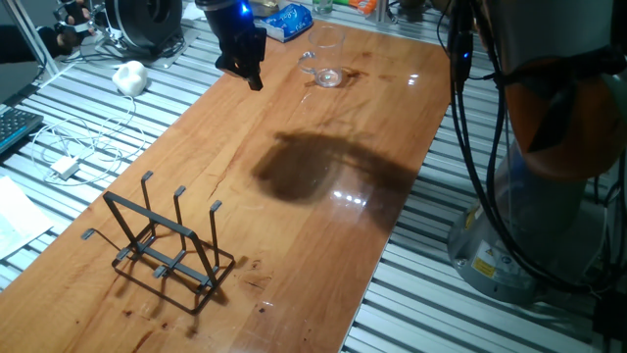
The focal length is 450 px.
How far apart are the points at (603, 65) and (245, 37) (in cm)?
53.3
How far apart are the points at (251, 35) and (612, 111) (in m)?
0.545
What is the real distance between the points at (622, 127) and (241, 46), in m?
0.556
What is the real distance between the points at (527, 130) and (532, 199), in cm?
18.6
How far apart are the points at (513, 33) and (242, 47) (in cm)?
43.7
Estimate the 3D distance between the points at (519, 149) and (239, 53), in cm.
47.5
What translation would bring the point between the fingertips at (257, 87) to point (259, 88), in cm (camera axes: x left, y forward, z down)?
-0.5, -1.2, 0.4
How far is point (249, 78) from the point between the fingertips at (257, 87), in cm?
3.6
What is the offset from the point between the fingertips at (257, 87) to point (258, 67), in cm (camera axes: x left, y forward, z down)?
-0.6, -3.0, -3.1
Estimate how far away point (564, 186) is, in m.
0.517
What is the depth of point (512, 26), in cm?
48.7
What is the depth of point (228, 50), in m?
0.749
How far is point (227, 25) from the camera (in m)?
0.720
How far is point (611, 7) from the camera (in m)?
0.453
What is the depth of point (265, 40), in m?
0.817
